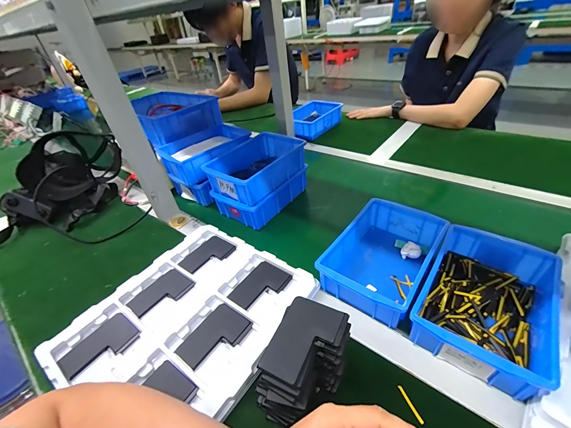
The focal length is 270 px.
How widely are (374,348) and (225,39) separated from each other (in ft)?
4.811

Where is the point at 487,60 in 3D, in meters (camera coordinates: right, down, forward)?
(0.619, -0.471, 0.821)

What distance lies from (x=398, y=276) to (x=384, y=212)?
0.125 m

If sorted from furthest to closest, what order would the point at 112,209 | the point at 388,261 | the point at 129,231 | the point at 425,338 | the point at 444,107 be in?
the point at 444,107 > the point at 112,209 > the point at 129,231 > the point at 388,261 > the point at 425,338

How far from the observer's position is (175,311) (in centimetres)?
41.1

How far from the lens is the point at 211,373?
335mm

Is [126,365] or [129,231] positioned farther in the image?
[129,231]

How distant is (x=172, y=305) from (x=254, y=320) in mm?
138

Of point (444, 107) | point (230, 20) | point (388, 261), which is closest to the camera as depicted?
point (388, 261)

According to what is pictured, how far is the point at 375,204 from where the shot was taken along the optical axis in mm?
504

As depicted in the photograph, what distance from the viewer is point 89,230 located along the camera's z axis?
619 millimetres

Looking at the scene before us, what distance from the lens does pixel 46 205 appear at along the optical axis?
630mm

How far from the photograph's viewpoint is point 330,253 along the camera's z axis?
42.1 cm

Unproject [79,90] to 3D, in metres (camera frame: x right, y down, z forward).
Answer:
(-1.468, -0.881, 1.916)

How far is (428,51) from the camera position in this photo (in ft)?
3.228

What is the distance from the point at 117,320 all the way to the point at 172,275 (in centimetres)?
10.2

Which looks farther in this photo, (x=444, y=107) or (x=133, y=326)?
(x=444, y=107)

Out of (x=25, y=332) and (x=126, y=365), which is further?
(x=25, y=332)

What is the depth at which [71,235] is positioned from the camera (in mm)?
613

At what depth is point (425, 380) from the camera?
318mm

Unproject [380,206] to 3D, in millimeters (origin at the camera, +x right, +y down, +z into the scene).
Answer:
(178, -14, 502)

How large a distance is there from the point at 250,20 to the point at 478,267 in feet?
3.979

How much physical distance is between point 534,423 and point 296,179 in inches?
19.87
